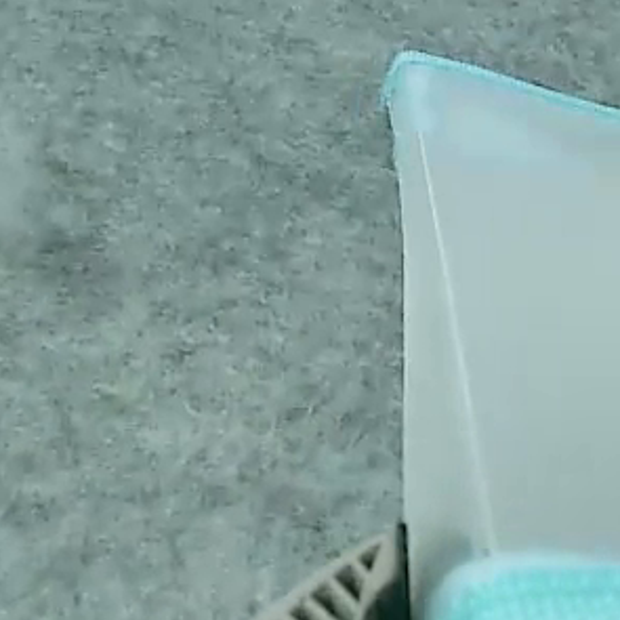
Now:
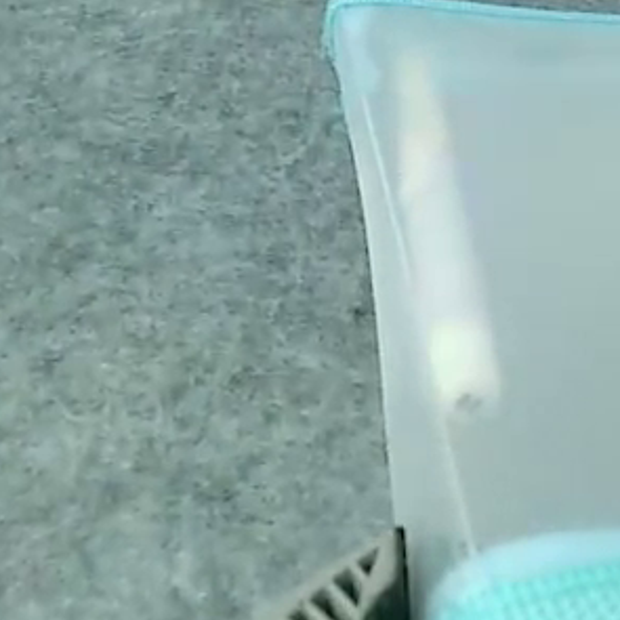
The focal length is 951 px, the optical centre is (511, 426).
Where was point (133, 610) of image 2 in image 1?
[208, 613]
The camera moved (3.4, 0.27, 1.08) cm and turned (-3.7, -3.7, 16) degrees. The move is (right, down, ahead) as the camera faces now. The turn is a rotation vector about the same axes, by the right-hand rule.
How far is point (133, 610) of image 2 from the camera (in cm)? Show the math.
In image 1: (208, 613)
Lens distortion: small
Corrected for the turn = (208, 613) rotated by (3.7, 3.7, -16) degrees = (330, 614)
Parallax in x = 330 - 133 = 197 px
Pixels from centre = 330 - 511 = -181 px
Depth = (focal length * move right - pixels from centre * move ahead) / parallax = (951 * 3.4 - (-181) * 1.08) / 197 = (3233.4 - (-195.48)) / 197 = 3428.88 / 197 = 17.4 cm
